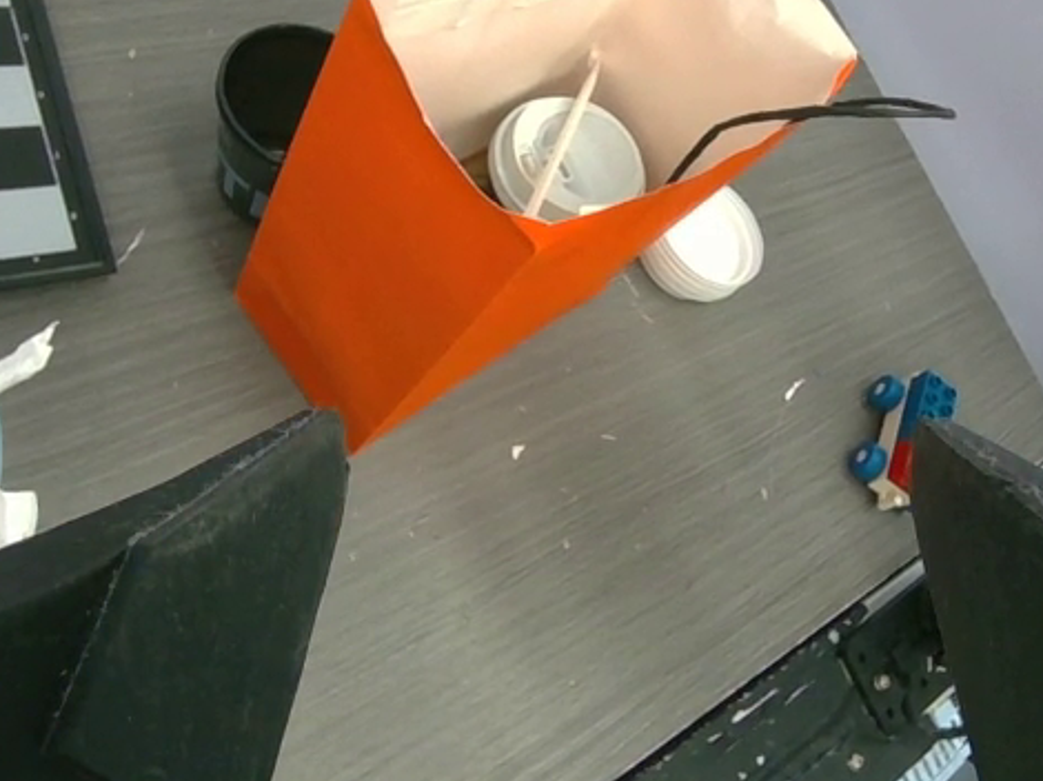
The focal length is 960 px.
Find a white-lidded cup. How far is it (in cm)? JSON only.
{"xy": [702, 258], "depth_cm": 67.4}
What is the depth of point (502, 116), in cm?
55.7
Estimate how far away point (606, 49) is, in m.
0.545
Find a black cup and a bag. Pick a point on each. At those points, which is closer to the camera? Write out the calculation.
Black cup: pixel (271, 63), depth ≈ 50.5 cm
Bag: pixel (402, 280), depth ≈ 39.8 cm
Comparison: 39.8 < 50.5
Answer: bag
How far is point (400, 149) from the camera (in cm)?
34.8
